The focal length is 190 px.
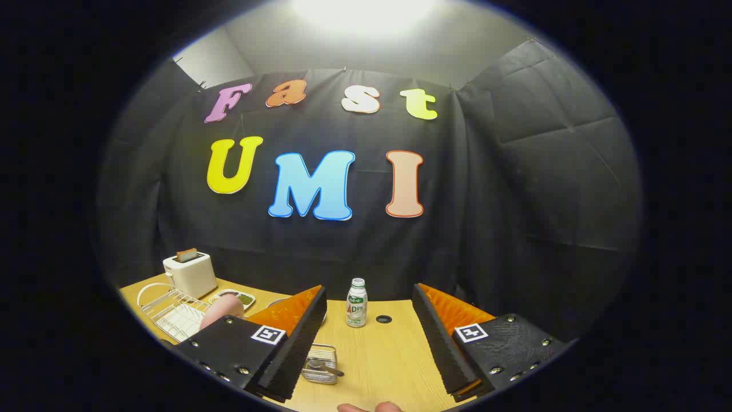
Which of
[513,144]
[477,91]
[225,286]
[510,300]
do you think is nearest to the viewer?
[510,300]

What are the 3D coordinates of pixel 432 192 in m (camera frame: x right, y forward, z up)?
(0.251, 0.727, 0.097)

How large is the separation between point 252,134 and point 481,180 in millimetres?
1039

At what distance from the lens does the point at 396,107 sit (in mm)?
746

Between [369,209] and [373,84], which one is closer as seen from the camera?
[369,209]

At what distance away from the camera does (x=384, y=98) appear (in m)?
0.744

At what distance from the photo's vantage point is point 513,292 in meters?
0.440

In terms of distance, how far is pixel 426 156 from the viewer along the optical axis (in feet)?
2.419

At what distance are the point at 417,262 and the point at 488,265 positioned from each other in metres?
0.290

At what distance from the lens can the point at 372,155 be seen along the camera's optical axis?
2.312ft

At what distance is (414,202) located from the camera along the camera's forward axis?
0.711 metres

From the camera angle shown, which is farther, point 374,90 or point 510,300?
point 374,90

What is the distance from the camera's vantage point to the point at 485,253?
62.2 centimetres

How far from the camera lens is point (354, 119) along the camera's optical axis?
71.6cm

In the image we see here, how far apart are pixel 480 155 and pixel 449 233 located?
42.1 cm

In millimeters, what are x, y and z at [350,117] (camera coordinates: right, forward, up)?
(-89, 714, 479)

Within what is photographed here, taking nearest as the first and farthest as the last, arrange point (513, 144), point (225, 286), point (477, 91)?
point (513, 144)
point (225, 286)
point (477, 91)

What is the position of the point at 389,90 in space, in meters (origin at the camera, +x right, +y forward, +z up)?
(0.094, 0.753, 0.720)

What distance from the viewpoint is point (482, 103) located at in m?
0.617

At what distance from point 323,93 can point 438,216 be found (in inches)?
33.44

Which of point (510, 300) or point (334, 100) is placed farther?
point (334, 100)

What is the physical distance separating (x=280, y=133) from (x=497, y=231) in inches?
39.07

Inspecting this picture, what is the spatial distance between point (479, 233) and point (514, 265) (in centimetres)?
22.4
